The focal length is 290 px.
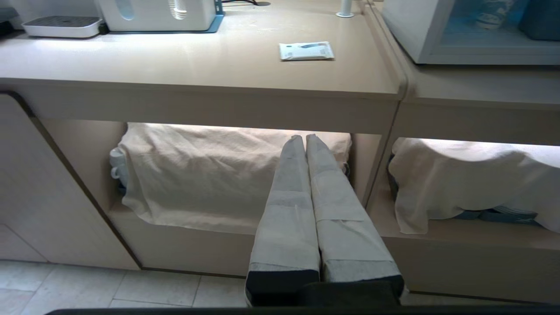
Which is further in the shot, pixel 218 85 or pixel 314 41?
pixel 314 41

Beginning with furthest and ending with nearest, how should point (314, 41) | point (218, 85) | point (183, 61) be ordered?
point (314, 41) → point (183, 61) → point (218, 85)

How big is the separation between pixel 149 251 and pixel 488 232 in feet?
3.91

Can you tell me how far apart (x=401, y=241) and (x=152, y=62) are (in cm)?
87.6

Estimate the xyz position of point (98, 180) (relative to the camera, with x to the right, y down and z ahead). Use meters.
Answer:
(-0.573, 0.060, 0.904)

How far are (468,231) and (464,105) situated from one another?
54.5 centimetres

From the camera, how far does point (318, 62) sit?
0.65 meters

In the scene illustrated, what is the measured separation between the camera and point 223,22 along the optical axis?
0.87 meters

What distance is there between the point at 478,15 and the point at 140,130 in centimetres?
100.4

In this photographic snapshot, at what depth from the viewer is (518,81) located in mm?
587

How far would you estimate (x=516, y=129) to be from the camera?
0.58 m

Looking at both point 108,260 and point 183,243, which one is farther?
point 108,260

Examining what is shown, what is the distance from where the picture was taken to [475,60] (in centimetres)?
60.5

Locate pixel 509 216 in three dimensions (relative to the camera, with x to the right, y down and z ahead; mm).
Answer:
(744, 177, 909)

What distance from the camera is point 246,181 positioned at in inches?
35.40

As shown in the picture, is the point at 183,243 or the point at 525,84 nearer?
the point at 525,84

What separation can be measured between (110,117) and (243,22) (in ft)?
1.56

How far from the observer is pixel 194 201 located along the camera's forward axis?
0.95 metres

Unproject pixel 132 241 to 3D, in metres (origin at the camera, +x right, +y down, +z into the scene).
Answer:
(-0.545, 0.296, 1.060)

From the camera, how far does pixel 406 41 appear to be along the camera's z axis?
0.67m

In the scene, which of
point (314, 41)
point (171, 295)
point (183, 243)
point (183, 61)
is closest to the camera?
point (183, 61)

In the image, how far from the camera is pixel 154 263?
117.5 centimetres

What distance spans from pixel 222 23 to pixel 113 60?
1.124 ft
